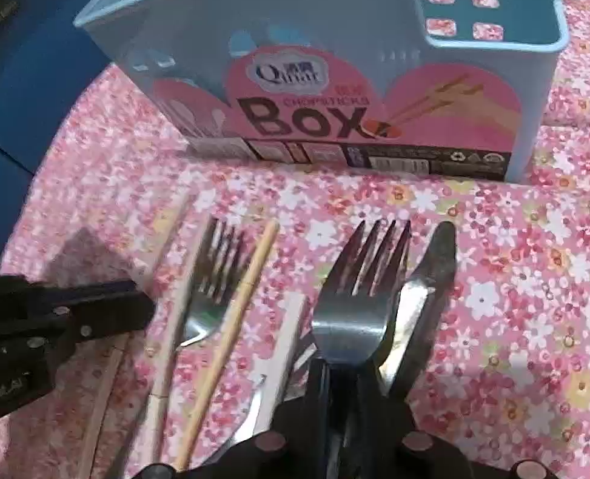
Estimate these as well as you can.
<question>Find the distance between point column 381, row 212 and the camera. Don't use digits.</question>
<answer>one hundred fifty-four millimetres</answer>
<question>Find the distance between point column 292, row 167 and the camera. Don't use digits.</question>
<answer>one hundred eighty-one millimetres</answer>
<question>Find the distance between point column 274, row 140 and the camera. Don't use digits.</question>
<answer>one hundred seventy-one millimetres</answer>
<question>Find the distance between point column 80, row 25 and the camera. Don't use digits.</question>
<answer>one hundred twenty-six millimetres</answer>
<question>Find the distance between point column 147, row 366 and the camera. Don't use digits.</question>
<answer>one hundred sixty millimetres</answer>
<question>Find the distance between point column 362, row 194 and the camera. Don't use digits.</question>
<answer>one hundred sixty-one millimetres</answer>
